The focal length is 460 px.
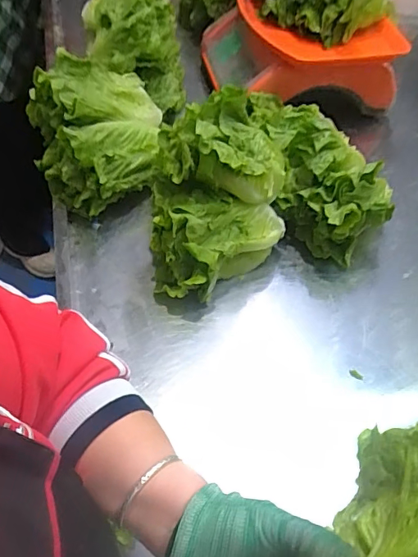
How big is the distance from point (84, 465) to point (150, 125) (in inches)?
23.06

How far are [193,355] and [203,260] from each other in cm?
11.9

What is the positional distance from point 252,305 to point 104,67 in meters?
0.50

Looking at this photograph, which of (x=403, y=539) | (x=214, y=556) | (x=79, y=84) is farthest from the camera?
(x=79, y=84)

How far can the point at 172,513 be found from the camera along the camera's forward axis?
0.911 ft

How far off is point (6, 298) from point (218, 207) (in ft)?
1.14

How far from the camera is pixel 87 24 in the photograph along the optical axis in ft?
3.08

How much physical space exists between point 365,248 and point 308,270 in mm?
94

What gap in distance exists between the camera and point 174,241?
0.60 meters

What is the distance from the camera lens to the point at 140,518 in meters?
0.28

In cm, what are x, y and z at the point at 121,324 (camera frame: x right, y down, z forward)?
(-11.4, 6.5, 60.3)

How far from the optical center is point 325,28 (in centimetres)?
84.7

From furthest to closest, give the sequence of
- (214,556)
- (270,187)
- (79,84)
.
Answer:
(79,84) → (270,187) → (214,556)

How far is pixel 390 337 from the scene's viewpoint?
596mm

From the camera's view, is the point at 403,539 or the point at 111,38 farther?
the point at 111,38

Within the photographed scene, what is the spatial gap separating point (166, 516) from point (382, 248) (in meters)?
0.56

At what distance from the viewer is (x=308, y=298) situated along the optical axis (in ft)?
2.10

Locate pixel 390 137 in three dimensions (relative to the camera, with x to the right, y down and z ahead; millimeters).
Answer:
(324, -234, 918)

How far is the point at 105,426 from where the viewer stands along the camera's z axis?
309mm

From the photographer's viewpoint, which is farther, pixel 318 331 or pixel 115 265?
pixel 115 265

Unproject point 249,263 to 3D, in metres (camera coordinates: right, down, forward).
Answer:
(0.055, -0.012, 0.661)

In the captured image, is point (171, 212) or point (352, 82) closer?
point (171, 212)

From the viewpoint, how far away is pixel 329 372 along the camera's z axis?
572 mm
